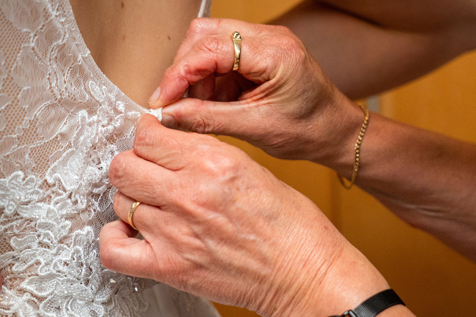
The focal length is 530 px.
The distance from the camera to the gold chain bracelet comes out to 34.8 cm.
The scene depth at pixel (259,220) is 24.5 cm.
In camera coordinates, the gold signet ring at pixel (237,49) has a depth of 27.3 cm.
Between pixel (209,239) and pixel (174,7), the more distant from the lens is pixel (174,7).
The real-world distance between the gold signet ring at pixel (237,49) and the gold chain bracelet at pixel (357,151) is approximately 12.0 cm.
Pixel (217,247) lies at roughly 24.3 cm from the camera.
